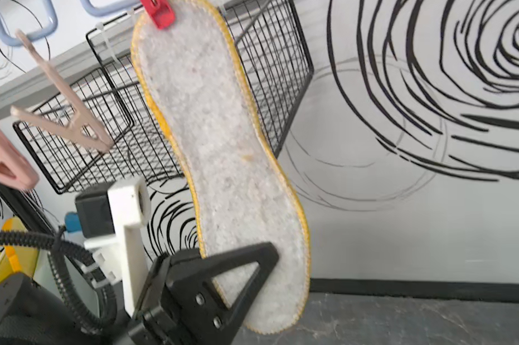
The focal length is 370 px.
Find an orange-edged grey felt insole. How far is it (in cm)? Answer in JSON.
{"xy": [188, 65], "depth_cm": 22.6}
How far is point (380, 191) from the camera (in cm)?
46.4
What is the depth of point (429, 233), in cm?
45.7
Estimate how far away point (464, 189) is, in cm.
41.6
